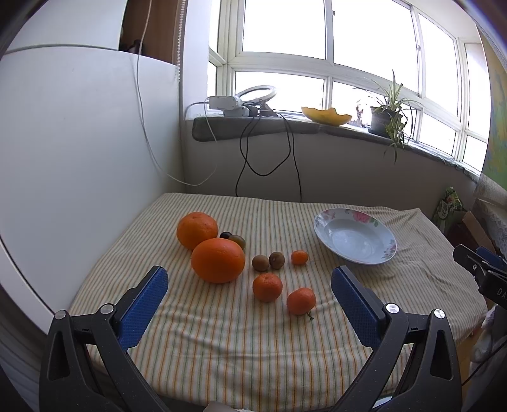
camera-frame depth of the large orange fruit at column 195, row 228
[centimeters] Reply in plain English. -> Close to 30.7 cm.
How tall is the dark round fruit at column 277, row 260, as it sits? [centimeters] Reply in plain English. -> Its top is 1.9 cm up.
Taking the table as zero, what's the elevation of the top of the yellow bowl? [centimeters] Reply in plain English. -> Its top is 24.1 cm up.
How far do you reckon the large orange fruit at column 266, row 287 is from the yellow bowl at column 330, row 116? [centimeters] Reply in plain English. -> Estimated: 56.1 cm.
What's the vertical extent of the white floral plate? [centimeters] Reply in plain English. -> It's 2.6 cm tall.
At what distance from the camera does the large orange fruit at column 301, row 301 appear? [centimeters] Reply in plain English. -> About 20.8 cm.
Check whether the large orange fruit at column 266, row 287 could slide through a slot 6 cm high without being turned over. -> Yes.
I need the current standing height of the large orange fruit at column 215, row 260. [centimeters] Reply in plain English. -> It stands 5.7 cm high.
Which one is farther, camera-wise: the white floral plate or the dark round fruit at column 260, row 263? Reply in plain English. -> The white floral plate, by depth.
